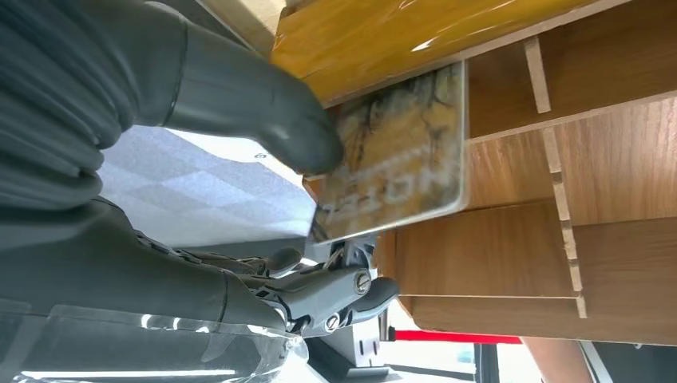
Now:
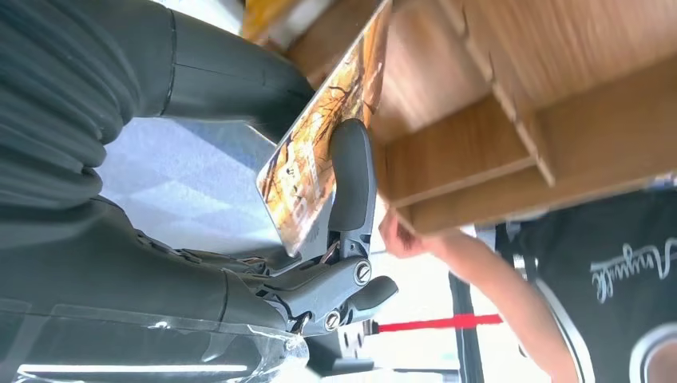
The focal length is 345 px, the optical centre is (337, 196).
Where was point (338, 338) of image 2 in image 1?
[354, 347]
